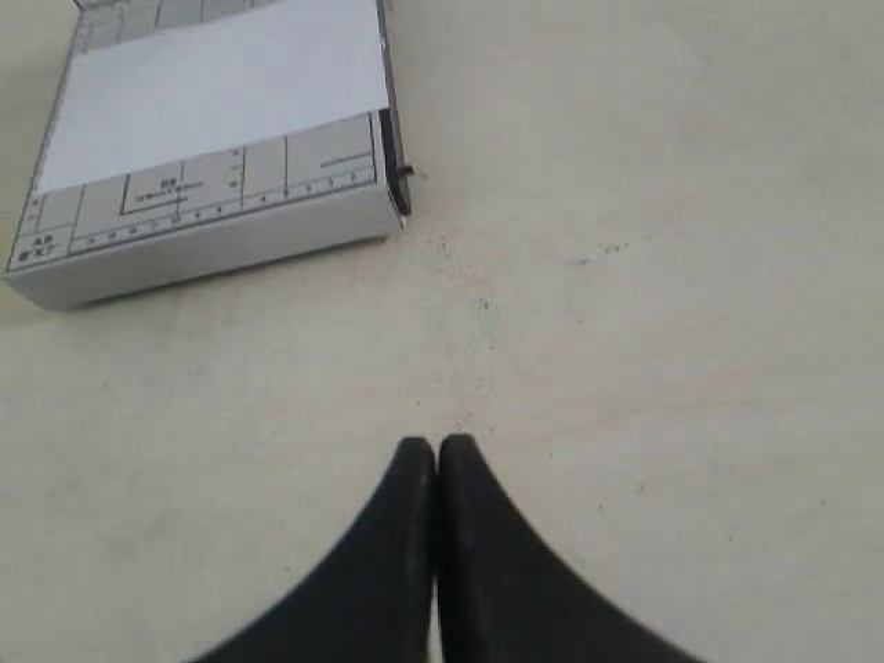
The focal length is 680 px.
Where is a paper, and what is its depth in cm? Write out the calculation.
Position in the image: (296, 65)
Edges: (56, 125), (380, 44)
Size in the image = sqrt((380 - 56)^2 + (125 - 44)^2) = 334 px
Physical size: about 17.4 cm
Depth = focal length * physical size / size in the image = 680 * 17.4 / 334 = 35.4 cm
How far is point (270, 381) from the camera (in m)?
0.287
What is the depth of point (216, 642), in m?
0.236
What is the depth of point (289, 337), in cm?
29.7
